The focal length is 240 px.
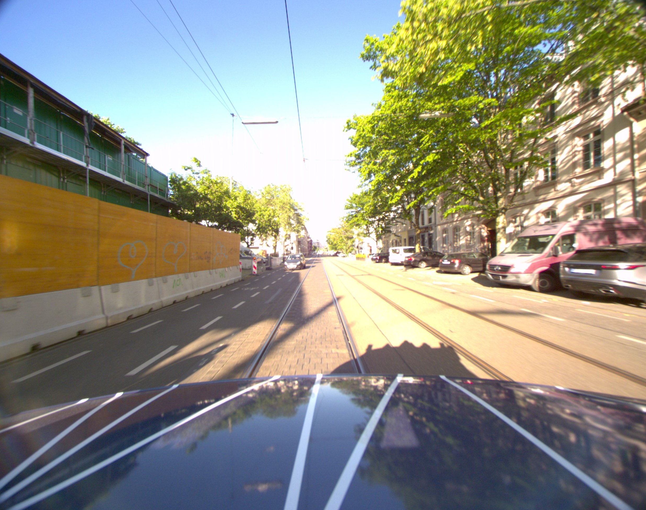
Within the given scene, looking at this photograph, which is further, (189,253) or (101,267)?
(189,253)

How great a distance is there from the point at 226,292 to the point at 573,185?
19.3 m

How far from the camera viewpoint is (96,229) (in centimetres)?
548

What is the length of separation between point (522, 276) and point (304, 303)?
7803mm

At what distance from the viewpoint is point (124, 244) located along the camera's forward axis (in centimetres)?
632

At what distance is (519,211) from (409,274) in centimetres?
868

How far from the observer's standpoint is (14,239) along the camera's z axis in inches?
157

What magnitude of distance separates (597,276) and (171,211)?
2748 cm

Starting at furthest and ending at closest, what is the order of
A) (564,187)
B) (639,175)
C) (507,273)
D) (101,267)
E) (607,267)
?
(564,187)
(639,175)
(507,273)
(607,267)
(101,267)

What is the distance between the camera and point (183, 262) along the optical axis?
907 cm

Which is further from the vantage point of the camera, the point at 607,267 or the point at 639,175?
the point at 639,175

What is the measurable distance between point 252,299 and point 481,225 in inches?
813

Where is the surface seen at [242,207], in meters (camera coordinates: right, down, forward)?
(-7.05, -4.17, 20.78)

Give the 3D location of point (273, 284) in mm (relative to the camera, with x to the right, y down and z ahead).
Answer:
(-2887, 1665, 13637)

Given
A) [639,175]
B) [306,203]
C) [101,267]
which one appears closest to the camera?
[101,267]

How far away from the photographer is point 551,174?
1476cm

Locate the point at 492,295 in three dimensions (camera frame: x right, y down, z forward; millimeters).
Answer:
(6082, 1466, 8691)

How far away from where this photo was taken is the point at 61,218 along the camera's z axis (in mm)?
4712

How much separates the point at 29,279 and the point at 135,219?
2.84 m

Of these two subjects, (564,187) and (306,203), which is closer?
(564,187)

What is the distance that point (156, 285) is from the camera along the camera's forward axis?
762 centimetres

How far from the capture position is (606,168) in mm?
11775

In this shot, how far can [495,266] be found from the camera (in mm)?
9761
